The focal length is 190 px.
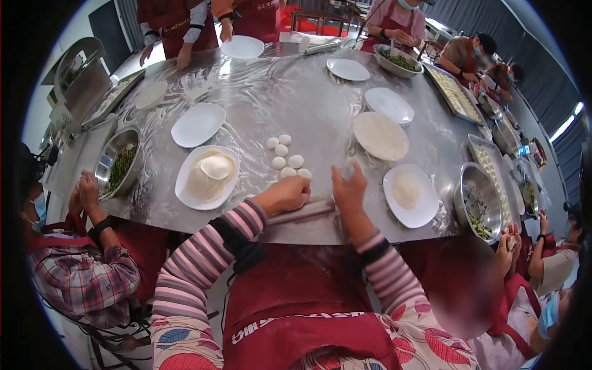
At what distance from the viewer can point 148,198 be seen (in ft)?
1.37

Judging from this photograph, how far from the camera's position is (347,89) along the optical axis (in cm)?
65.1

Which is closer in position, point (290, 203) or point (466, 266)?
point (290, 203)

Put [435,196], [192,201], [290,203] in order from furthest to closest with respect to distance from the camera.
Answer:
[435,196], [192,201], [290,203]

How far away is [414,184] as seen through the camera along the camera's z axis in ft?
1.59

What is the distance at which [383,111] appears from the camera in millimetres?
544

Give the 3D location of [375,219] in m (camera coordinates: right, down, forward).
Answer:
(0.178, 0.084, 0.458)

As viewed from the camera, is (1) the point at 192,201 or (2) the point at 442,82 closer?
(1) the point at 192,201

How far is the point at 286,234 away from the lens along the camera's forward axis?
1.411 feet

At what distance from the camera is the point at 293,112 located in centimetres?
56.6

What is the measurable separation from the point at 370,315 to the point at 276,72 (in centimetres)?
83.6

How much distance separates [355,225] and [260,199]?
19.5 cm

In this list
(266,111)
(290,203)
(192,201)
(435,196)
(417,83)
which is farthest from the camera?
(417,83)

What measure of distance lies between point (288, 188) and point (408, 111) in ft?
1.77

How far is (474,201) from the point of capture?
20.16 inches

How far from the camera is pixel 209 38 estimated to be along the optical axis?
78.1 centimetres

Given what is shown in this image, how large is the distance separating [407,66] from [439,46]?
2.34 meters

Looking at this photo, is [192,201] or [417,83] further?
[417,83]

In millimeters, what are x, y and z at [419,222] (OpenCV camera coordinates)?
(318, 99, 453)

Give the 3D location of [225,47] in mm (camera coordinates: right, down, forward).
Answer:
(-339, -587, 588)

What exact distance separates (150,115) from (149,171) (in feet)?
0.99

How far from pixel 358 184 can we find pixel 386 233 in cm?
18.4

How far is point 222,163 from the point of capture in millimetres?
445
